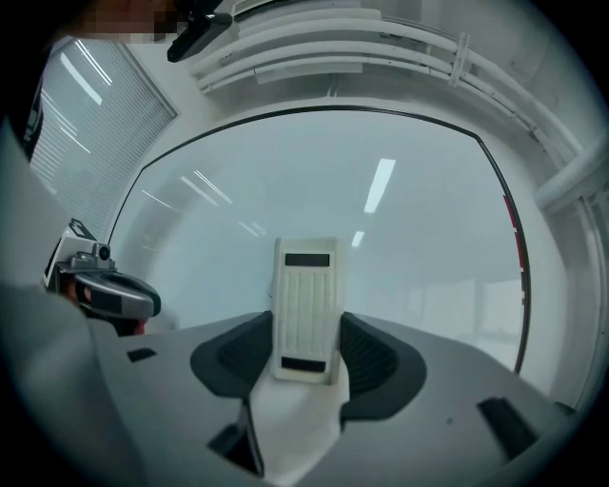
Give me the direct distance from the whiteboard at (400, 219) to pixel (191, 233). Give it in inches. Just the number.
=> 11.4
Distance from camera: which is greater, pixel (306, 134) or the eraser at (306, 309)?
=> pixel (306, 134)
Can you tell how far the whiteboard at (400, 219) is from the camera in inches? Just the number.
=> 5.5
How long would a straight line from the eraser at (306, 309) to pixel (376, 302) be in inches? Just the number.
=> 2.8
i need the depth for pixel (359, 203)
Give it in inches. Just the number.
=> 6.1
